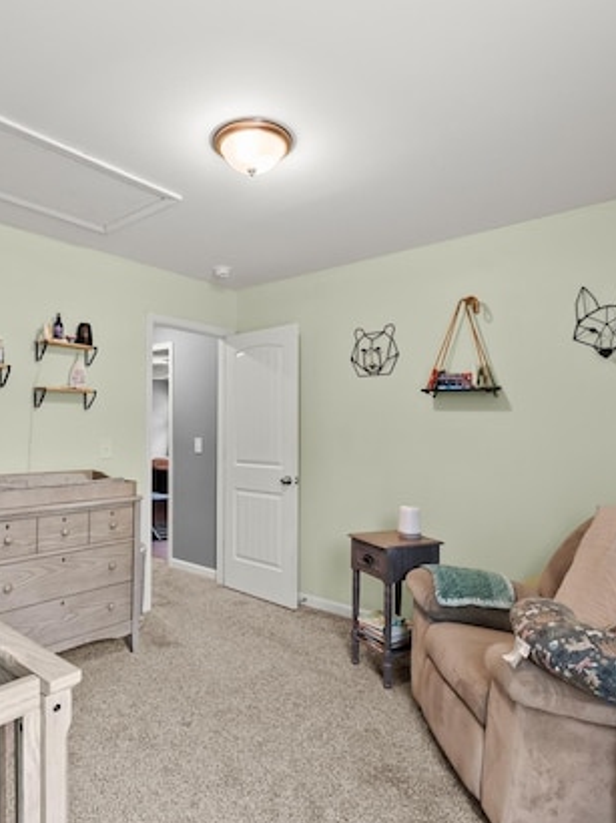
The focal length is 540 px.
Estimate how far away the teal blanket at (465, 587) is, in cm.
227.7
